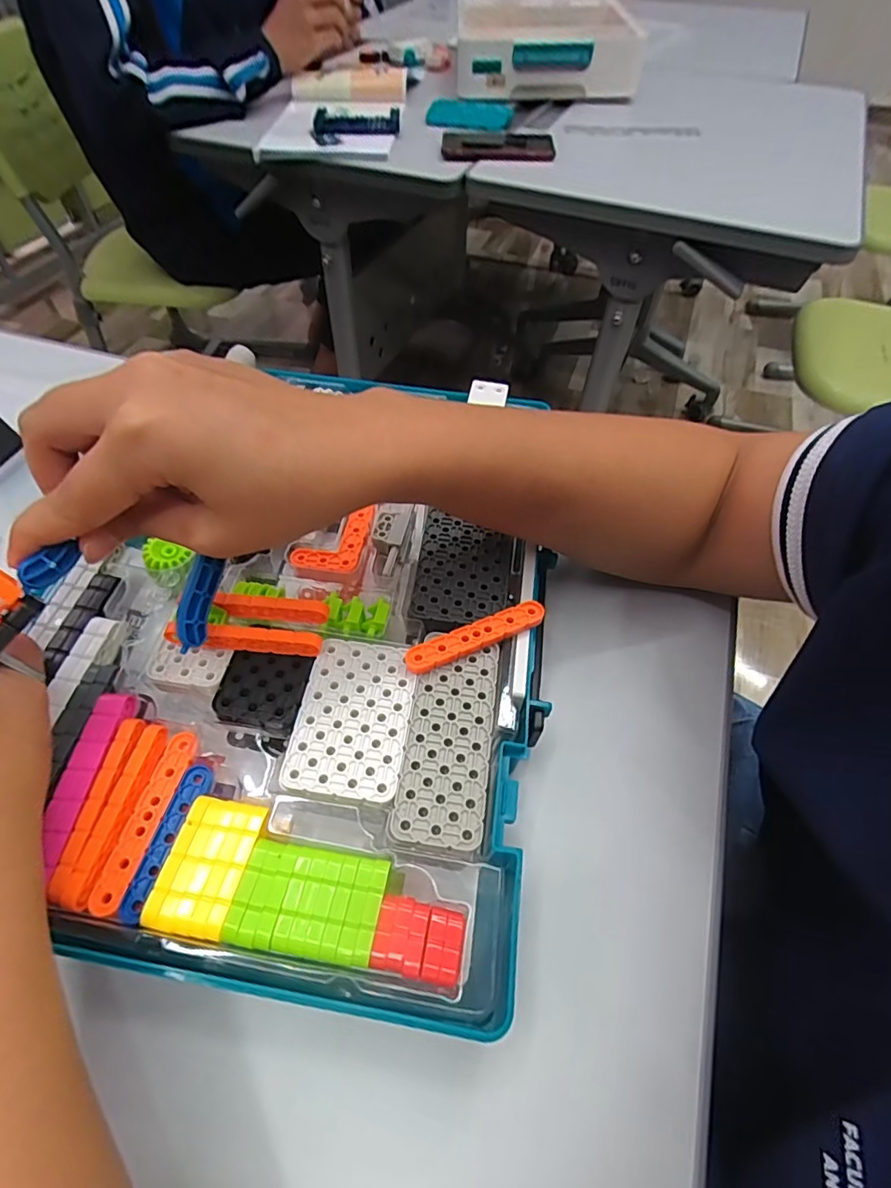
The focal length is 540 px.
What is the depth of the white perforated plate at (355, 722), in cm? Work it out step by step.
Endpoints: (364, 642), (334, 801)
True span ~ 7.4 cm
Apparent span = sqrt((364 - 334)**2 + (801 - 642)**2) = 162 px
Distance = focal length * true span / apparent span = 540 * 7.4 / 162 = 24.7 cm
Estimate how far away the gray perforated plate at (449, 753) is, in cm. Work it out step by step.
Endpoints: (481, 652), (446, 855)
True span ~ 9.3 cm
Apparent span = sqrt((481 - 446)**2 + (855 - 652)**2) = 206 px
Distance = focal length * true span / apparent span = 540 * 9.3 / 206 = 24.4 cm
